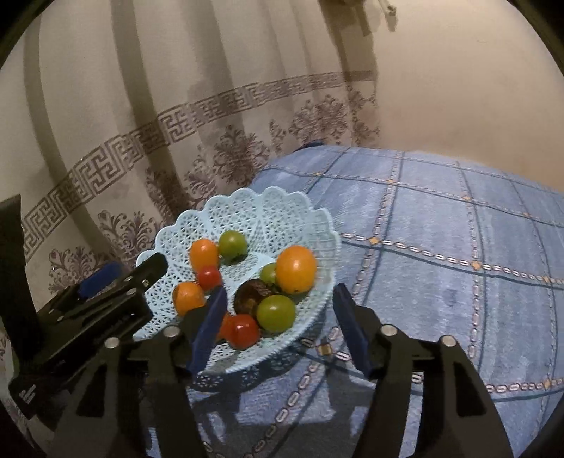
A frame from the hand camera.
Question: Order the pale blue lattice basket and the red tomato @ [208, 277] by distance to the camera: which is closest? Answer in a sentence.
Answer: That would be the red tomato.

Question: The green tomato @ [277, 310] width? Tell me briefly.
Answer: Best guess: 2.9 cm.

